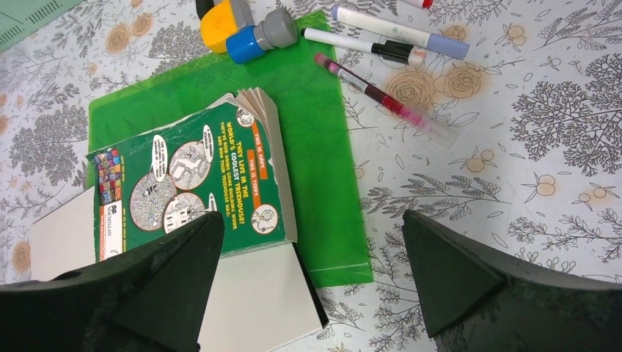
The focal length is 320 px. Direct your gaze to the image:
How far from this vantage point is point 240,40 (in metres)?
0.293

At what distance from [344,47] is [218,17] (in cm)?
13.4

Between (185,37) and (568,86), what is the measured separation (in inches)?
14.36

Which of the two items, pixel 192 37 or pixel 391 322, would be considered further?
pixel 192 37

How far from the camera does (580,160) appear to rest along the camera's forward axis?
21.6 cm

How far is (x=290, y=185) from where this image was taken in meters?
0.272

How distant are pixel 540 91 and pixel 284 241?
219 mm

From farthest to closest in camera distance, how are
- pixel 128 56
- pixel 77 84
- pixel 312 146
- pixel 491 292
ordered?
pixel 77 84, pixel 128 56, pixel 312 146, pixel 491 292

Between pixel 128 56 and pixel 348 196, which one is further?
pixel 128 56

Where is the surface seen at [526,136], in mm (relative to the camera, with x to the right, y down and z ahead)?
(154, -32, 229)

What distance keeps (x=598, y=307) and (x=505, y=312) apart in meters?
0.025

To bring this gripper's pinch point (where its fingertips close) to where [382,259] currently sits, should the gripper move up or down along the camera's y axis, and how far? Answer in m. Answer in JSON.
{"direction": "down", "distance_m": 0.045}

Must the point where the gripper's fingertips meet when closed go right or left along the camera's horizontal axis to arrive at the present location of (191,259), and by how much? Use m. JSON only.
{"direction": "left", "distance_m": 0.043}

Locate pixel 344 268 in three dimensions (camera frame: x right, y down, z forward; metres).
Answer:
(0.025, 0.073, 0.259)

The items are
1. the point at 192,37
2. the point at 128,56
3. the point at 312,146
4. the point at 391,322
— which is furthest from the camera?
the point at 128,56

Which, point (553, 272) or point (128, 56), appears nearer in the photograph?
point (553, 272)

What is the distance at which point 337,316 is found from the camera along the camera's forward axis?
0.259m

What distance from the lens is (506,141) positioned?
0.233 m

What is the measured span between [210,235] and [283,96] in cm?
19.8

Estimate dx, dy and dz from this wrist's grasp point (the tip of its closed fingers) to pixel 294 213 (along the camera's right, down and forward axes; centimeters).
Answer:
(-1.5, 0.9, 11.5)

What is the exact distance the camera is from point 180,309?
0.340 feet

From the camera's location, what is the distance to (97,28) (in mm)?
412

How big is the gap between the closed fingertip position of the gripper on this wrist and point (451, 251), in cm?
6.8

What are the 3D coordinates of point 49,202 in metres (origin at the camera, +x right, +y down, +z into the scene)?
(-0.338, 0.029, 0.400)

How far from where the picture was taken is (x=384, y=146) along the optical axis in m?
0.263

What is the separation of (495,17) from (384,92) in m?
0.100

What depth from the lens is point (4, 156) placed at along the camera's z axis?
446mm
